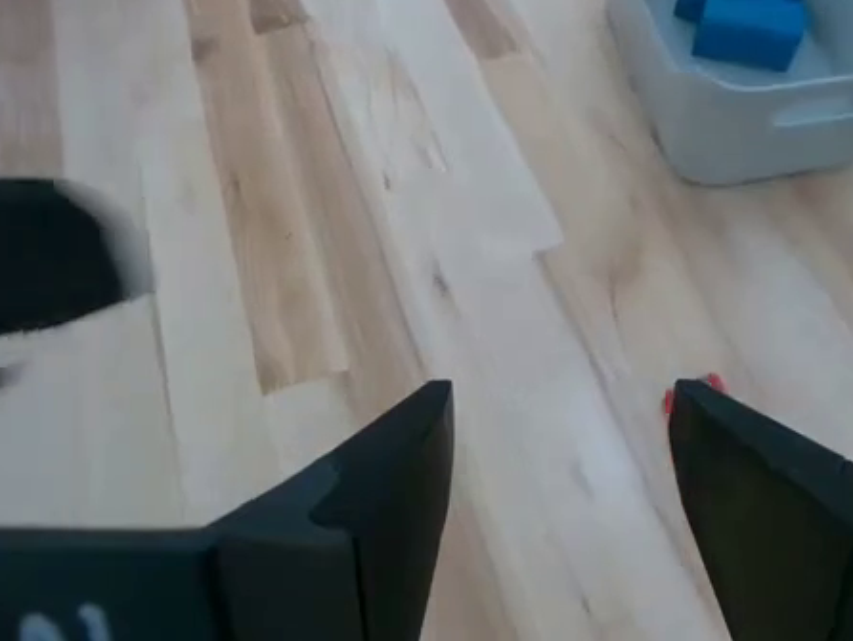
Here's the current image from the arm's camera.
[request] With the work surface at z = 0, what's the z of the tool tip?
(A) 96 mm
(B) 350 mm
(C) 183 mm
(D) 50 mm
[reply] (C) 183 mm
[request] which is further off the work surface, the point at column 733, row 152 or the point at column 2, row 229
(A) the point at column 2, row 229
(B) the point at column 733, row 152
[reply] (A) the point at column 2, row 229
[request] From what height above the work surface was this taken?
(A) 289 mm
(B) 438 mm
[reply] (A) 289 mm
